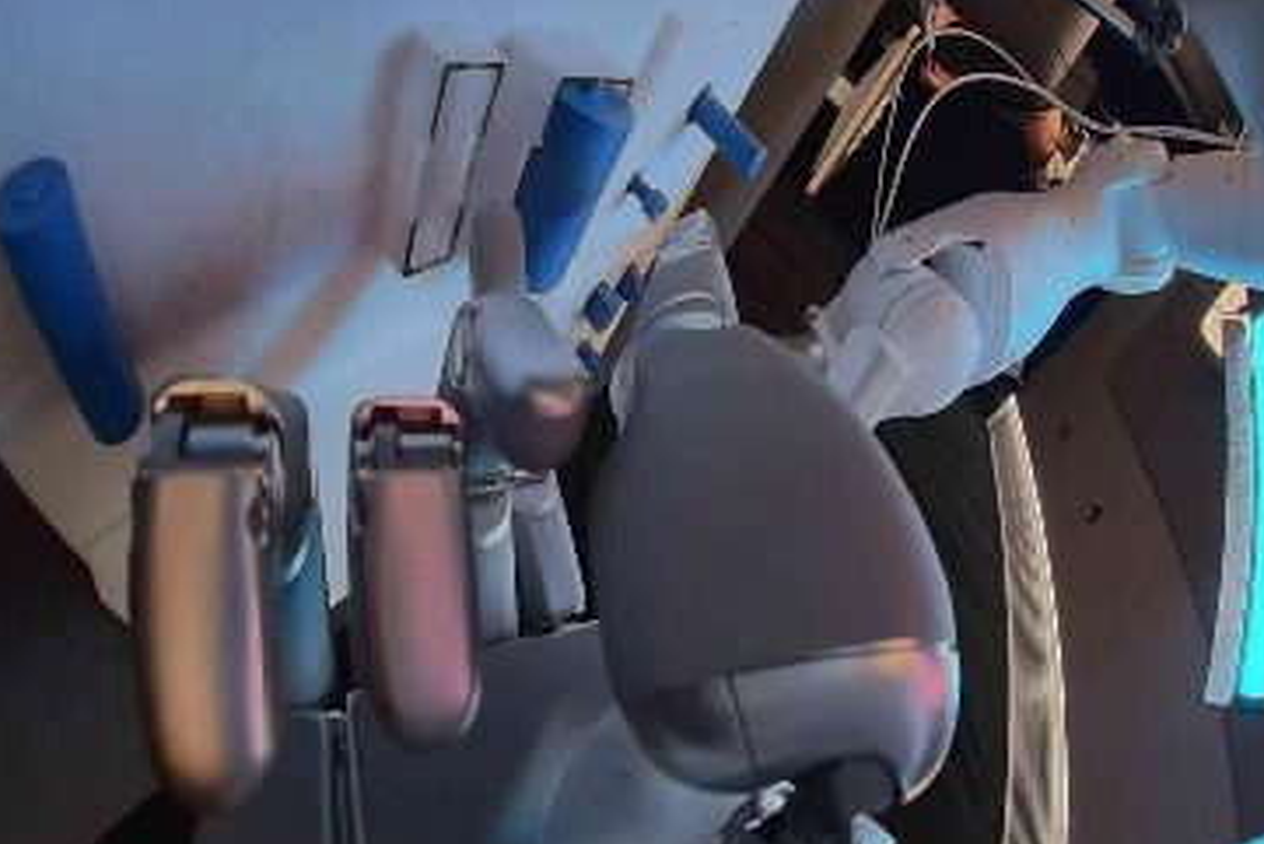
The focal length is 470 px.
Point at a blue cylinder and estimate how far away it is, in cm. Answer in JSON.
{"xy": [582, 131], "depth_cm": 12.5}
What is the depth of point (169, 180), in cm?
6.8
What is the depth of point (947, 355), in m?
0.262
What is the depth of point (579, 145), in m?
0.127
